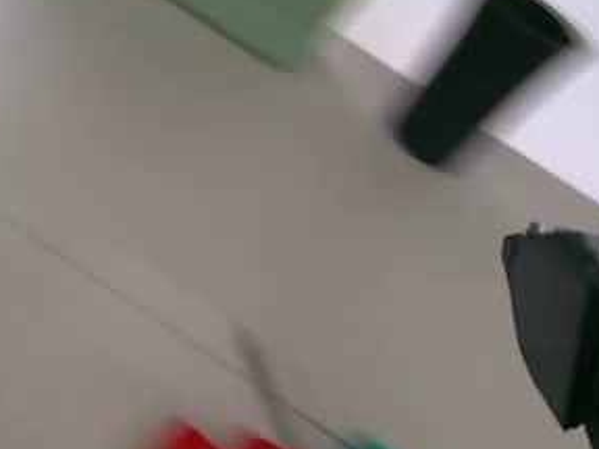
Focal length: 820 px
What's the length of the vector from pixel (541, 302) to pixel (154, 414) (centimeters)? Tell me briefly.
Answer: Straight-line distance, pixel (541, 302) to pixel (154, 414): 21.2 centimeters.
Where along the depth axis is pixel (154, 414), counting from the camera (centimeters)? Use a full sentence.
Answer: From the viewpoint of this photo, pixel (154, 414) is 28.7 centimeters away.
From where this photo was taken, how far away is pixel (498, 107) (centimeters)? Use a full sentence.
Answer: In camera coordinates, pixel (498, 107) has a depth of 51.7 centimeters.
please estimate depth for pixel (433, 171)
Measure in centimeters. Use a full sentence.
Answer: Pixel (433, 171) has a depth from the camera of 54.6 centimeters.
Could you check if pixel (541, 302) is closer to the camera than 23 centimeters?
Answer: yes
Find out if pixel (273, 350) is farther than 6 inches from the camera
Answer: yes
